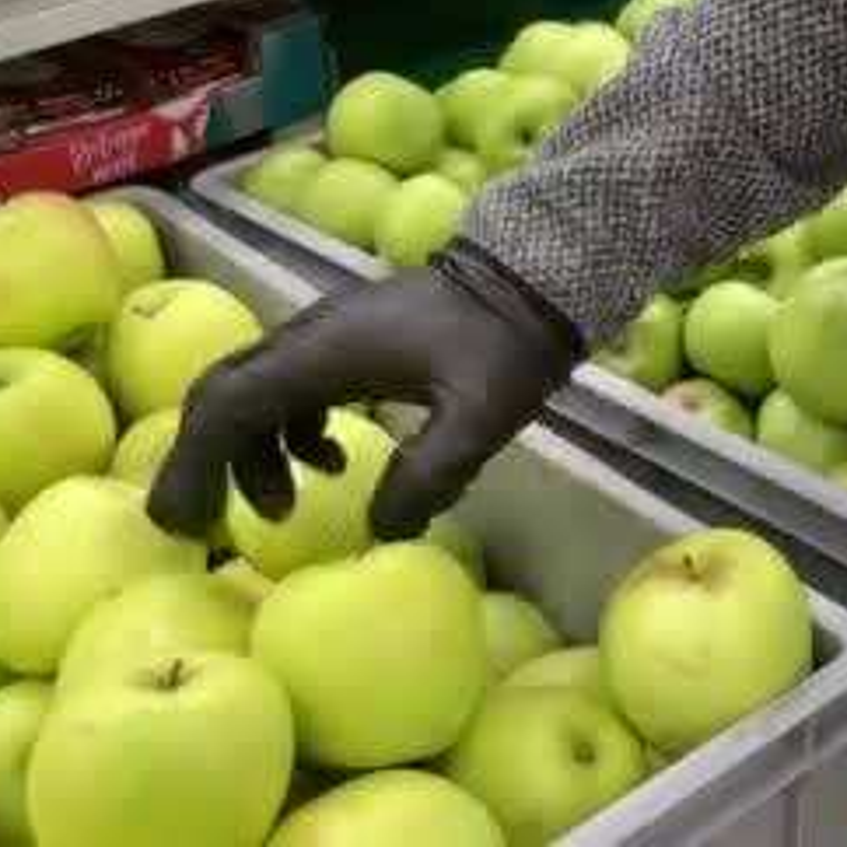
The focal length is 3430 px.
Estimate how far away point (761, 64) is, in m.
1.131
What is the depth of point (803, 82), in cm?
113.5
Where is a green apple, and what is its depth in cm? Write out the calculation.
Pixel: (376, 656)
Endpoints: (299, 740), (456, 565)
Apparent span = √((456 − 299)² + (740 − 565)²) = 235 px
Actual span ≈ 8.1 cm
Depth = focal length × actual span ÷ apparent span = 3430 × 8.1 ÷ 235 = 118.2 cm
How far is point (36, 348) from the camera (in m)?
1.489
